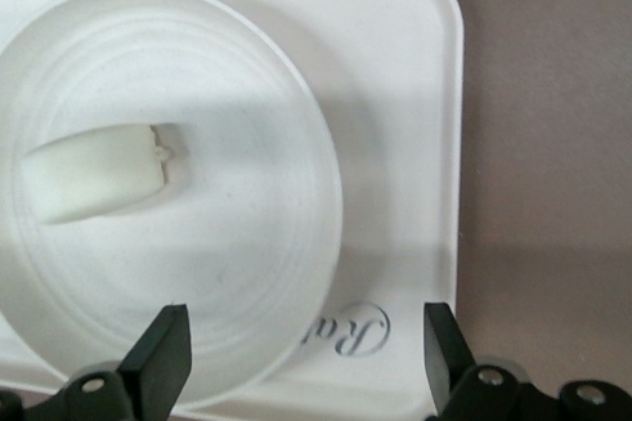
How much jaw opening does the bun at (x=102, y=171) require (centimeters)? Best guess: 3.7cm.
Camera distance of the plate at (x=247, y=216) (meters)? 0.242m or so.
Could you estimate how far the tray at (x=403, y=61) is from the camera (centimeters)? Estimated at 22.0cm.
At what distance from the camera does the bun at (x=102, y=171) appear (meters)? The depth is 0.219m.
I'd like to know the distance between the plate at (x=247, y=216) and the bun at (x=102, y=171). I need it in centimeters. Close to 6.9cm.
